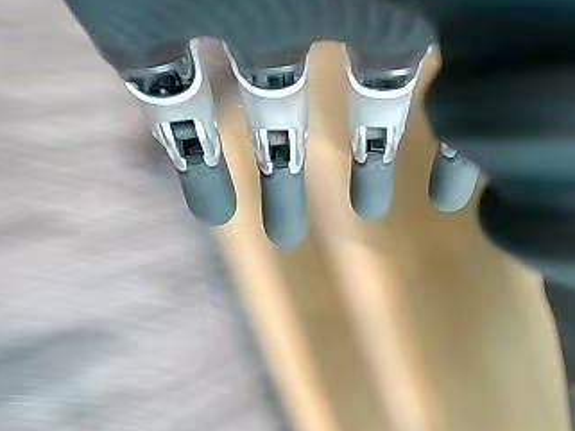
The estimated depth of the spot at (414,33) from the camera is 74 mm.
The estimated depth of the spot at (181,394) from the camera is 646 mm.
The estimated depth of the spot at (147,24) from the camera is 72 mm.
